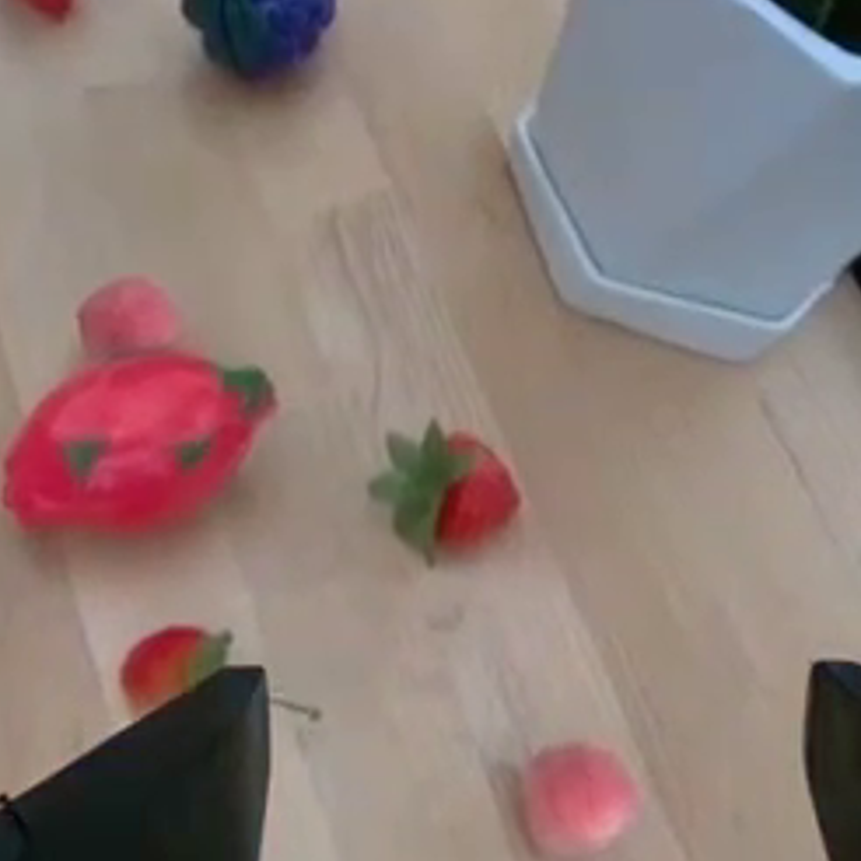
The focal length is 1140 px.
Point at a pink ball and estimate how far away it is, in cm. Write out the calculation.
Pixel: (586, 799)
Opposite edges: (523, 799), (635, 799)
Apparent span = 635 - 523 = 112 px
True span ~ 3.0 cm
Depth = focal length * true span / apparent span = 1140 * 3.0 / 112 = 30.5 cm
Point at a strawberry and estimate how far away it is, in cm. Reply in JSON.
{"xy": [453, 488], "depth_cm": 32.7}
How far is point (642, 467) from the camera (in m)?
0.373
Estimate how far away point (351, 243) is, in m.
0.386
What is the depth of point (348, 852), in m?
0.305
